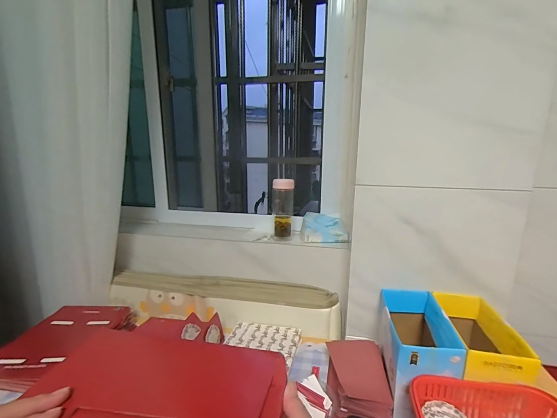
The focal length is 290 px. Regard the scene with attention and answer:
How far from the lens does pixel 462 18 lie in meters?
0.542

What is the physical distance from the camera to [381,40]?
0.590 meters

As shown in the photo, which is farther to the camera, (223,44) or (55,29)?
(223,44)

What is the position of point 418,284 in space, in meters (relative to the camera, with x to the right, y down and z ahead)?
(0.343, 0.185, 0.673)

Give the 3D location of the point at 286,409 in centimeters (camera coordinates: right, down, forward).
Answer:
(0.8, 18.4, 25.6)

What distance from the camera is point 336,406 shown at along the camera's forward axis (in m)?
0.505

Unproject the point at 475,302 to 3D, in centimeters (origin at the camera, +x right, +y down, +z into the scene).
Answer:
(45.9, 21.7, 62.9)

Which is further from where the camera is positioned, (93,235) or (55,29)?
(93,235)

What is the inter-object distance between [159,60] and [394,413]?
3.810ft

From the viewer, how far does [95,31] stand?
0.772 m

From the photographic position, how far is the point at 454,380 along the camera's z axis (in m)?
0.460

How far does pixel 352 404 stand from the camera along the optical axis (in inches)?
19.84

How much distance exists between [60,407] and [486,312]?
0.736m

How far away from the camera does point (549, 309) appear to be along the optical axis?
0.784 metres

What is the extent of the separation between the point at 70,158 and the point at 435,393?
994 mm

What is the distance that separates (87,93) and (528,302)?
137.7 cm

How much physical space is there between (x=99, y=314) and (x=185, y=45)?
1.113 m

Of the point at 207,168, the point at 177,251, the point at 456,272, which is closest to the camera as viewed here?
the point at 456,272

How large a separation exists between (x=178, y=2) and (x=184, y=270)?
1071 millimetres

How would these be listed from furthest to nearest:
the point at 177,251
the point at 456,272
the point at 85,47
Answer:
the point at 177,251 → the point at 85,47 → the point at 456,272

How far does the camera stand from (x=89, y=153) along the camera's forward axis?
77.4cm

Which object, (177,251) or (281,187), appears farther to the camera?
(177,251)

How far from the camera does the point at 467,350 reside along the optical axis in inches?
17.99
